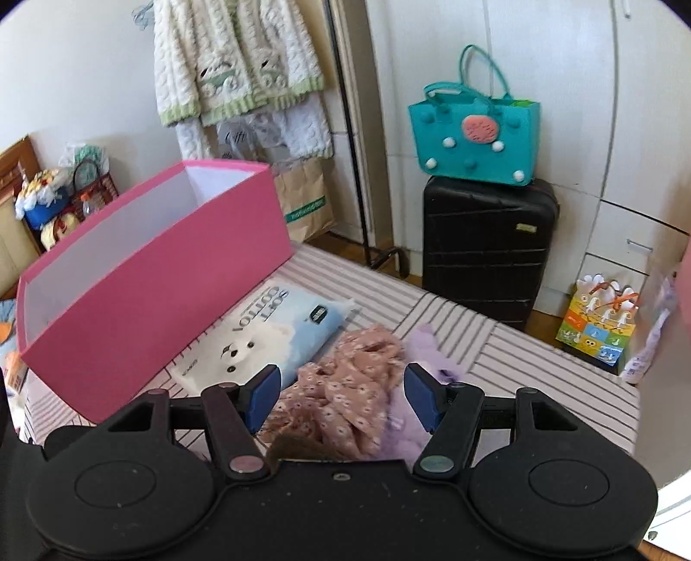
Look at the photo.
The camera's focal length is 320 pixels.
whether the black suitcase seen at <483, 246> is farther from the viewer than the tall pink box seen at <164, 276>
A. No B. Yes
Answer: B
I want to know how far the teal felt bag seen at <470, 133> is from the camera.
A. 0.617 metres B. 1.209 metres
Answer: A
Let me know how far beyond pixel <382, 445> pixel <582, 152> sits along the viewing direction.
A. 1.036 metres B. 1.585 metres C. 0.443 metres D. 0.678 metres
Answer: C
